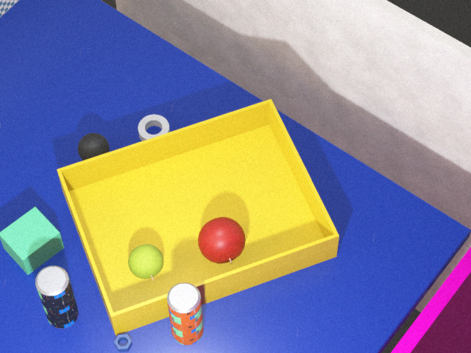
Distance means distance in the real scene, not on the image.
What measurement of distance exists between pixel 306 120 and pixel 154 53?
419mm

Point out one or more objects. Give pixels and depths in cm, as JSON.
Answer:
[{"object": "can", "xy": [57, 296], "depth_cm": 187.6}, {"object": "ball", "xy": [93, 145], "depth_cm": 210.4}]

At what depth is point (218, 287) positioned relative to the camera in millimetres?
1970

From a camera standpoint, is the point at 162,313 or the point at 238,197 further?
the point at 238,197

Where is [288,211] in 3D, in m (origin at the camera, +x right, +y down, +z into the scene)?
(0.094, 0.061, 2.089)

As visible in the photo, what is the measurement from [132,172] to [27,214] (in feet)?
0.693

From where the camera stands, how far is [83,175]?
2.091 m

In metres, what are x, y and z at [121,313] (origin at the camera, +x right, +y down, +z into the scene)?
(-0.183, 0.221, 1.913)

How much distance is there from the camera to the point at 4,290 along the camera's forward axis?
201.9cm

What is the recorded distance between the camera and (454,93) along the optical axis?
2.126 m

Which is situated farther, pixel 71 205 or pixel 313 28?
pixel 313 28

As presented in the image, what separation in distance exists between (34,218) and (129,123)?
278 millimetres

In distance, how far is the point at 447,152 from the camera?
2.275 m

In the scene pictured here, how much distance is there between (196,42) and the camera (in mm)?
2599

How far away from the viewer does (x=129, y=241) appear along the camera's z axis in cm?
206.2

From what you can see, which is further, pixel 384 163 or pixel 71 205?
pixel 384 163

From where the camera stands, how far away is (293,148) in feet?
6.798

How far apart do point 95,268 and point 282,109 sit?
75.8 centimetres
